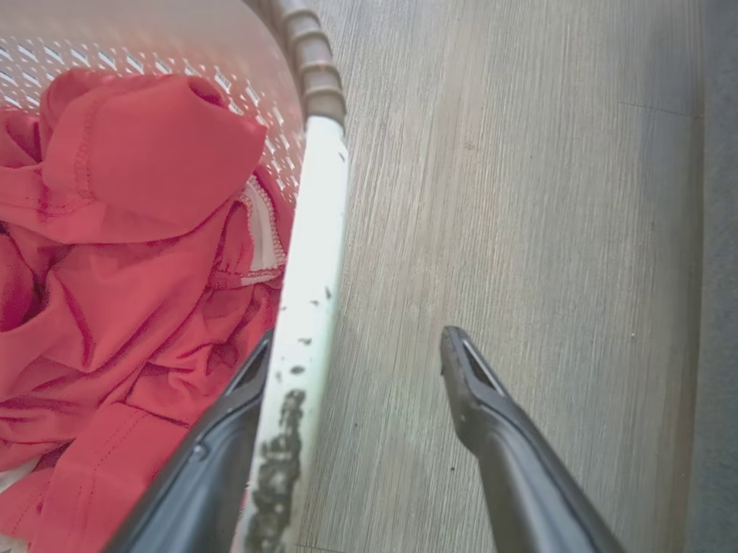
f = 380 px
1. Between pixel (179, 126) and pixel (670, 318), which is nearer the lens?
The nearer one is pixel (179, 126).
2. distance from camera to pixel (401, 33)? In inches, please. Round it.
11 inches, roughly.
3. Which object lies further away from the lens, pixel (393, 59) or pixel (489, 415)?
Probably pixel (393, 59).
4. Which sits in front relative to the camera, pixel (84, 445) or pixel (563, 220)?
Pixel (84, 445) is nearer.
